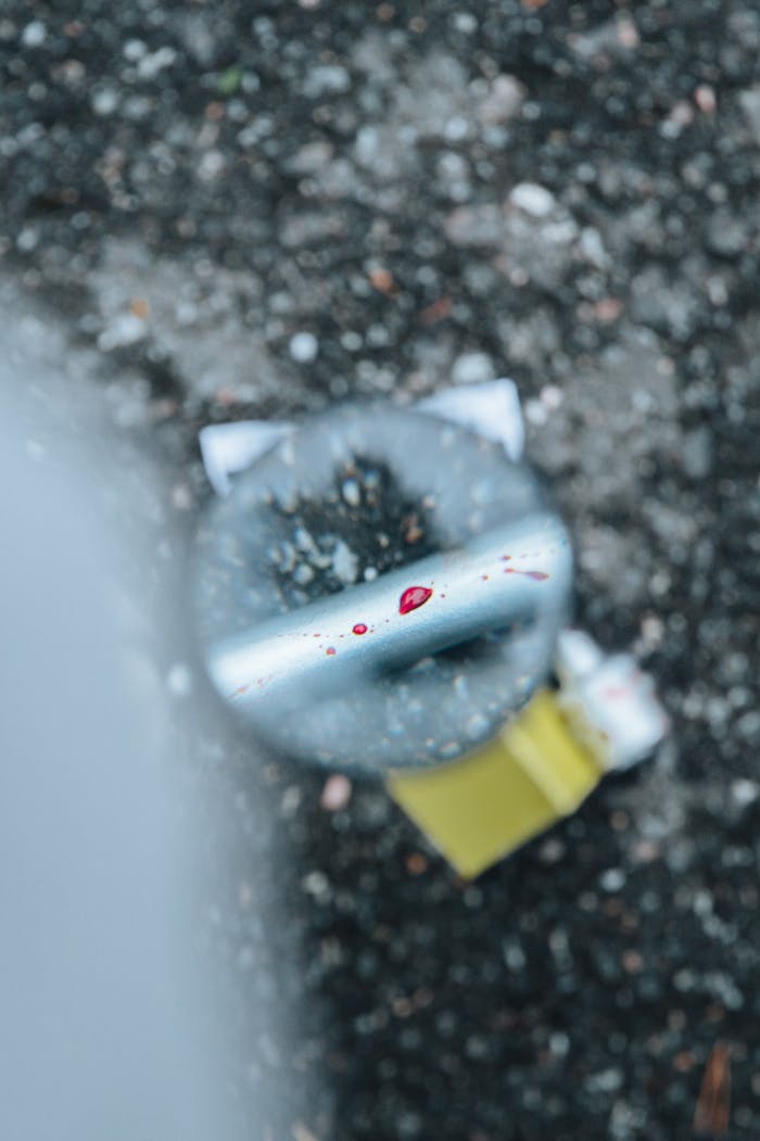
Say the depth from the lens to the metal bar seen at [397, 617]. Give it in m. approx. 0.236 m
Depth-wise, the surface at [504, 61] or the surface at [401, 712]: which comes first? the surface at [401, 712]
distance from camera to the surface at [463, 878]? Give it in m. approx. 0.301 m
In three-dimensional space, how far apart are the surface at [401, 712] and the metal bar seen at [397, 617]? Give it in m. approx. 0.022 m
